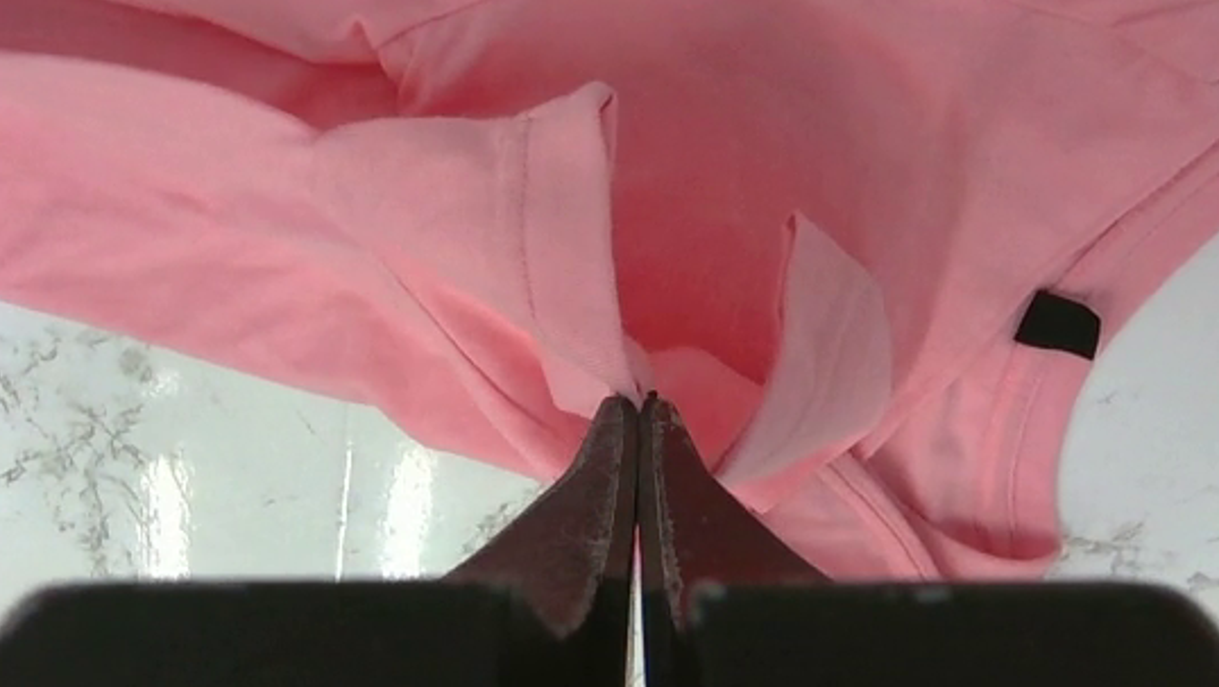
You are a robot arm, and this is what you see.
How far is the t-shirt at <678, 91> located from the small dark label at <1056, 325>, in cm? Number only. 12.2
